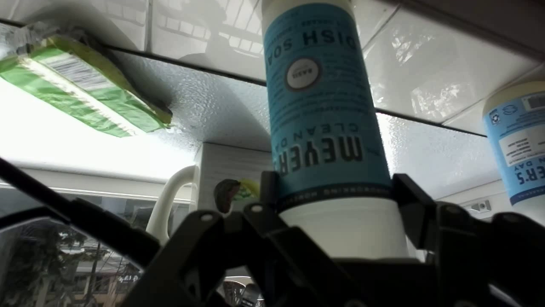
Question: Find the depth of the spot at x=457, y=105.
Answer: Approx. 12.5 inches

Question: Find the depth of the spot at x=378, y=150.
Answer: Approx. 6.0 inches

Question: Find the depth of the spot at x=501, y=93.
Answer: Approx. 11.4 inches

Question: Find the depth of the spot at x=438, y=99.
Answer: Approx. 12.1 inches

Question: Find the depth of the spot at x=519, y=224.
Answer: Approx. 4.4 inches

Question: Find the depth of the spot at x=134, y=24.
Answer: Approx. 8.6 inches

